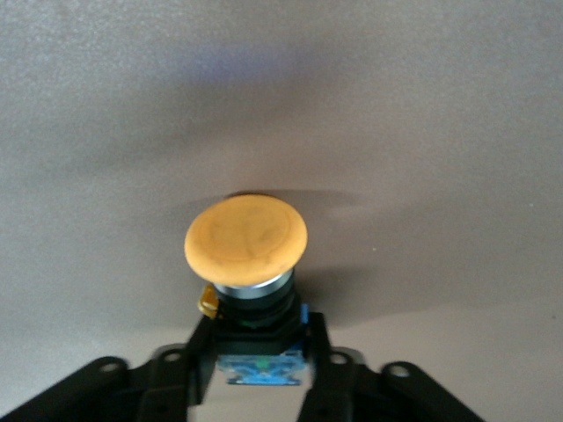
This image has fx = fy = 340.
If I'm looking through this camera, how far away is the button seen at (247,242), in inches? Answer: 4.0 inches
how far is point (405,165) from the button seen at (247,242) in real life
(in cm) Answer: 5.7 centimeters
